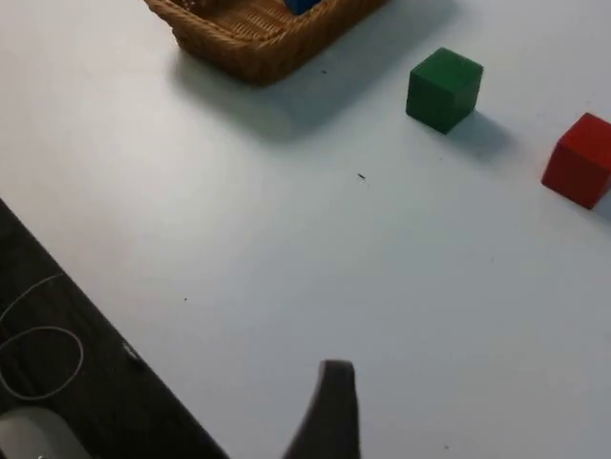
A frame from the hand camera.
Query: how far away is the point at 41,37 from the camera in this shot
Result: 694 millimetres
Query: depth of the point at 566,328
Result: 441 millimetres
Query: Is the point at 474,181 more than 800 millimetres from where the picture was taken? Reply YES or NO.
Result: NO
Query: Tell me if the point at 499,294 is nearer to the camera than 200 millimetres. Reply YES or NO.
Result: NO
